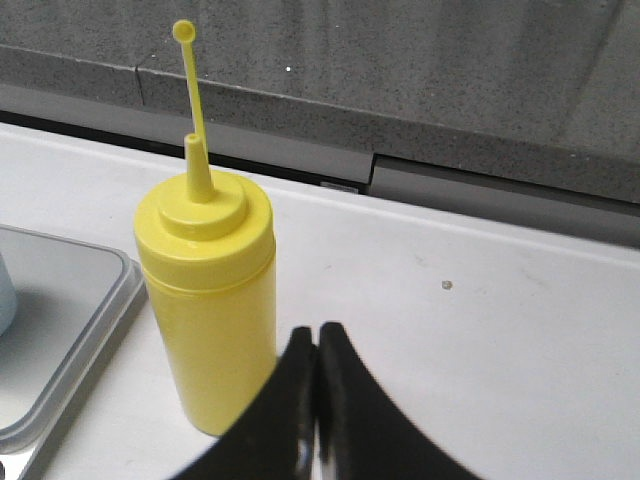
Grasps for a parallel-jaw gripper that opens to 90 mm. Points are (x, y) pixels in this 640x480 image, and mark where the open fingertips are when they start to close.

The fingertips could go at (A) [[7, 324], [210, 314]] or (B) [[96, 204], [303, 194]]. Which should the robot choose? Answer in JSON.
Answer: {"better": "B", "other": "slips"}

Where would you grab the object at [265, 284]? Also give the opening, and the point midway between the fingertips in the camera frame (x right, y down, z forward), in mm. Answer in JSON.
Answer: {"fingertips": [[104, 212], [294, 192]], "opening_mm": 78, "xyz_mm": [-48, -11, 207]}

